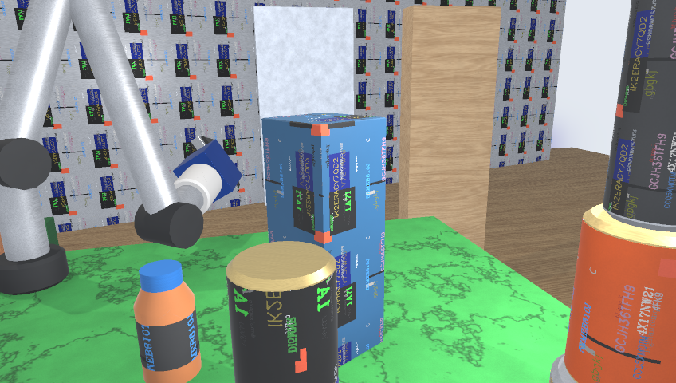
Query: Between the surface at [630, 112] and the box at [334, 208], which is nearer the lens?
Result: The surface at [630, 112].
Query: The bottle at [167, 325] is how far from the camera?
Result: 0.330m.
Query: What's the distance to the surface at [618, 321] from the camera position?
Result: 0.253m.
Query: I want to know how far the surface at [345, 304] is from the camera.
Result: 0.354m.
